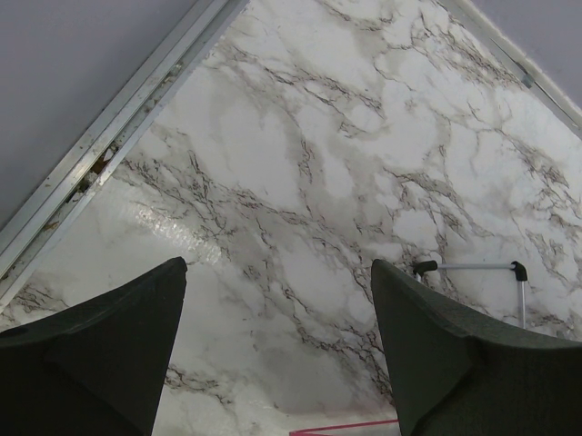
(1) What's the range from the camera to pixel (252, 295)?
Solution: approx. 12 inches
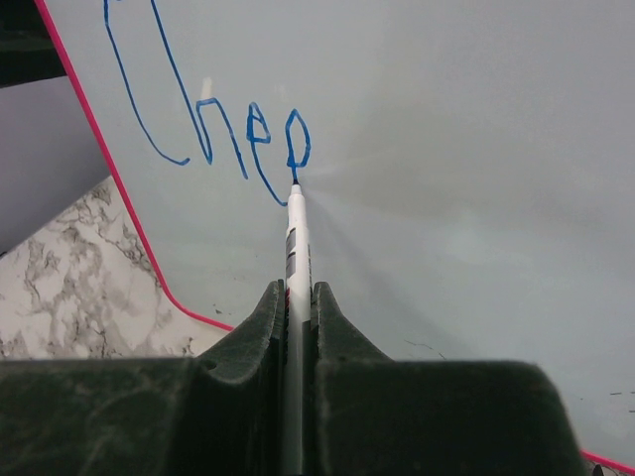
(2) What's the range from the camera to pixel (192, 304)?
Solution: approx. 12 inches
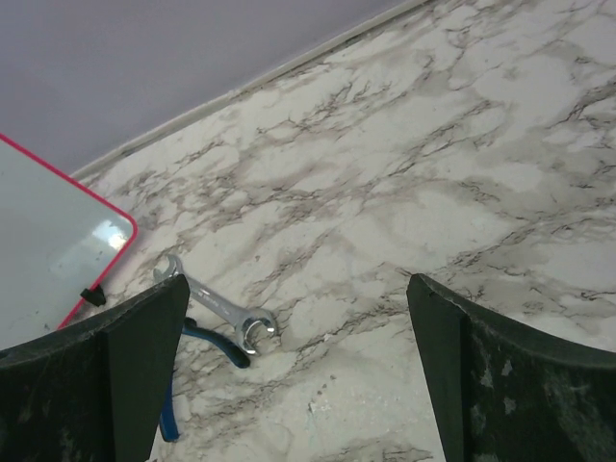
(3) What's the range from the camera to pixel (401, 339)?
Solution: approx. 13 inches
